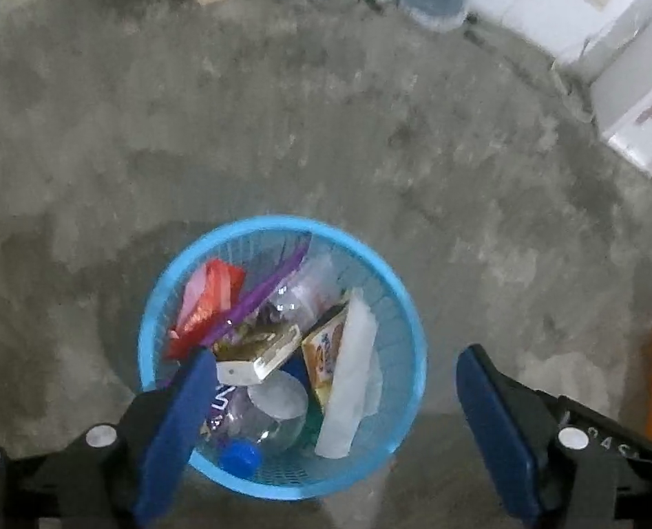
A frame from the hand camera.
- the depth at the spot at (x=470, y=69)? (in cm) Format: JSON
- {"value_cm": 91.2}
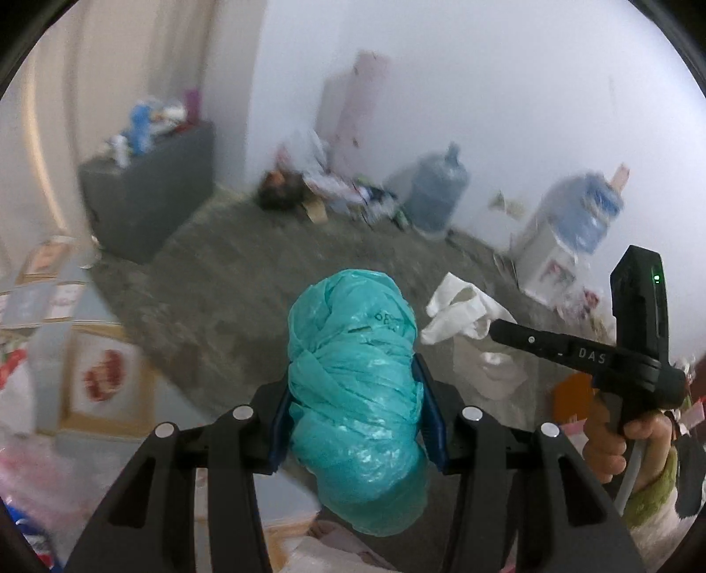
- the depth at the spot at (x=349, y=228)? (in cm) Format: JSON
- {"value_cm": 120.9}
